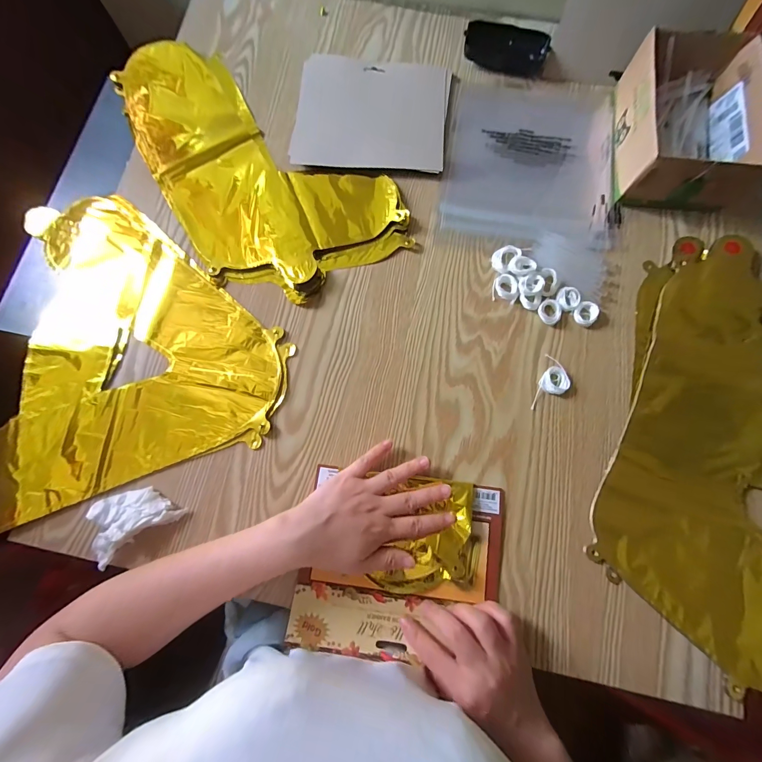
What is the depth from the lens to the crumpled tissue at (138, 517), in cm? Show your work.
Edges: (98, 570), (186, 510)
True size across the view: about 10.6 cm
Size in the image = sqrt((186 - 98)^2 + (570 - 510)^2) = 107 px
Focal length: about 350 px
Depth = focal length * true size / size in the image = 350 * 10.6 / 107 = 34.7 cm
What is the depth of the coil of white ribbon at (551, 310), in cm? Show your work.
Edges: (541, 303), (559, 321)
True size across the view: about 2.9 cm
Size in the image = sqrt((559 - 541)^2 + (321 - 303)^2) = 25 px
Depth = focal length * true size / size in the image = 350 * 2.9 / 25 = 40.6 cm
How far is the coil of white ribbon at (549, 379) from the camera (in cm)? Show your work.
Edges: (547, 354), (531, 410)
True size across the view: about 6.3 cm
Size in the image = sqrt((547 - 531)^2 + (410 - 354)^2) = 58 px
Depth = focal length * true size / size in the image = 350 * 6.3 / 58 = 38.0 cm
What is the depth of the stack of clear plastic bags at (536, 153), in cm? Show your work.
Edges: (446, 162), (612, 162)
True size across the view: about 21.3 cm
Size in the image = 612 - 446 = 166 px
Depth = focal length * true size / size in the image = 350 * 21.3 / 166 = 44.9 cm
